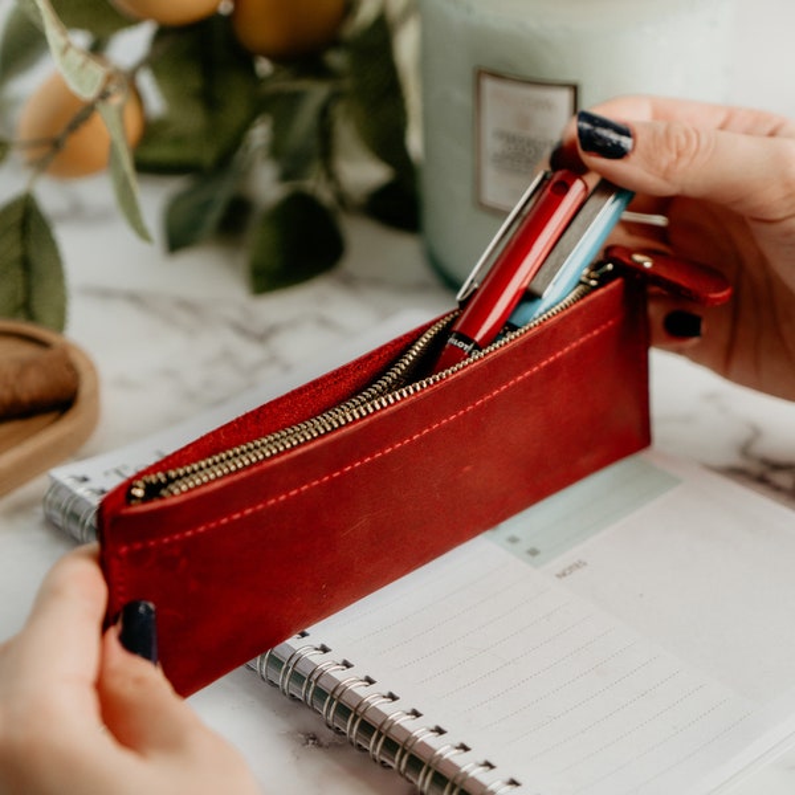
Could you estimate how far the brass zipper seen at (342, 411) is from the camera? 57.9 cm
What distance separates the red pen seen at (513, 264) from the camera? 61.9 cm
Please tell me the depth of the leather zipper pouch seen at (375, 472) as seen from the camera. 57.8 cm
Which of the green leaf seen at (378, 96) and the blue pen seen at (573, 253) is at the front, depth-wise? the blue pen
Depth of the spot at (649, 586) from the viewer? 61.0 cm
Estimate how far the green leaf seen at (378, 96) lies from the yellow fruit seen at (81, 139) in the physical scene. 12.2 cm
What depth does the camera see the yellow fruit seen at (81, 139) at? 79.5 cm
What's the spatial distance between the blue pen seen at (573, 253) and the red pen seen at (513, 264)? 2.0 cm
